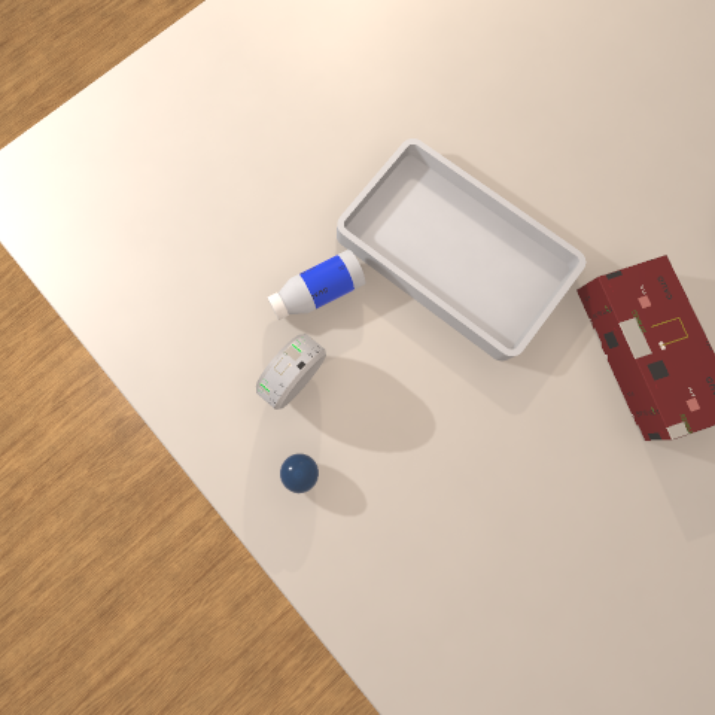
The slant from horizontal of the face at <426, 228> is 0°.
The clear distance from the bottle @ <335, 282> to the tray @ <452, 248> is 11 mm.
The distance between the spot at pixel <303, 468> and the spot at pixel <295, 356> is 120 mm.
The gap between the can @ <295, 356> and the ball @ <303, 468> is 52 mm.
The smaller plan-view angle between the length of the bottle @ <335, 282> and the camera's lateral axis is 28°.
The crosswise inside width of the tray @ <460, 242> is 141 mm.
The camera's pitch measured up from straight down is 11°.
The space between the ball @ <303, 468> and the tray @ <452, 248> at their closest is 225 mm.
